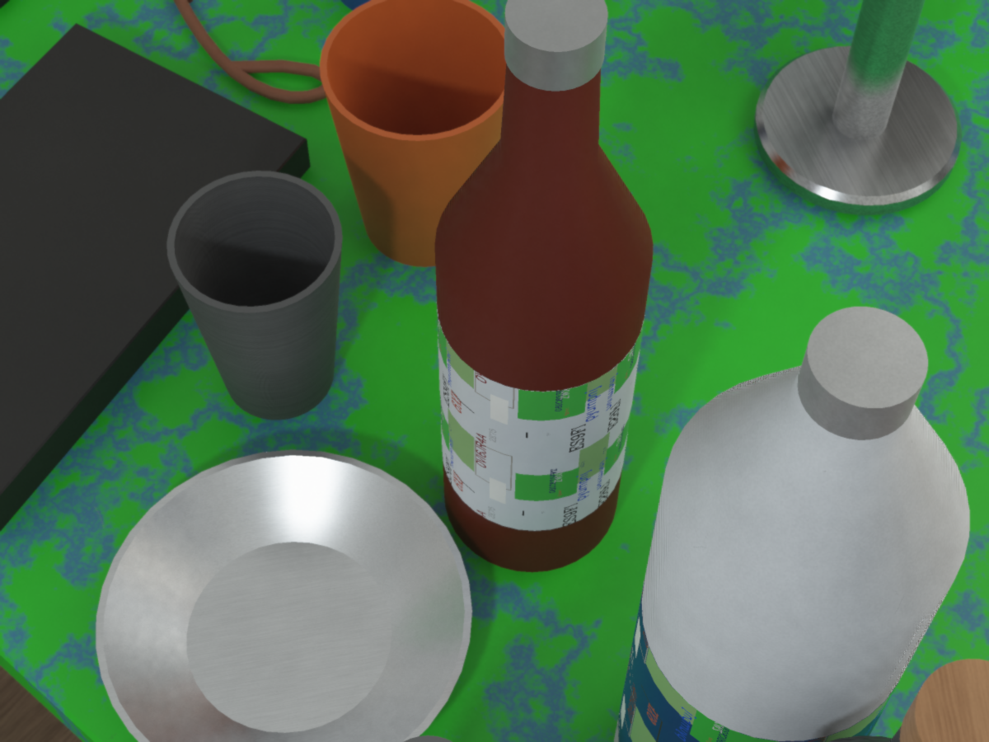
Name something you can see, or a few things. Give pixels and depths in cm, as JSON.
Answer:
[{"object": "bottle", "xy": [541, 307], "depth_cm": 58.0}]

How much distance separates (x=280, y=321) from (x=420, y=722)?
0.168m

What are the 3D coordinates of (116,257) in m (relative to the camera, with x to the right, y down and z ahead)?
(-0.173, -0.052, 0.801)

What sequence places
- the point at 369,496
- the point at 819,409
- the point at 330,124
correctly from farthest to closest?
the point at 330,124 > the point at 369,496 > the point at 819,409

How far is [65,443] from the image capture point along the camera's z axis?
76.7cm

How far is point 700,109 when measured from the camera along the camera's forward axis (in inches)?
34.62

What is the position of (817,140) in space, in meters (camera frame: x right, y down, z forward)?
(0.158, -0.112, 0.851)

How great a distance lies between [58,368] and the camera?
2.524 feet

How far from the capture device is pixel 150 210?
815mm

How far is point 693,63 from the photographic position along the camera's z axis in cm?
89.5

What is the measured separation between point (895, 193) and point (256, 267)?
306 mm

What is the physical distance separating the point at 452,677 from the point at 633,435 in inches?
5.88

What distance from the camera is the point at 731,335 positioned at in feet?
2.652

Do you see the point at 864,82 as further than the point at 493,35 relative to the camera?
Yes

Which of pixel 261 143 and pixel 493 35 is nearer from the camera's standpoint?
pixel 493 35

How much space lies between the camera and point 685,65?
2.935 ft

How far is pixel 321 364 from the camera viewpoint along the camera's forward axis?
758 mm

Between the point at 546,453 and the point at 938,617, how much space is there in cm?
19.9
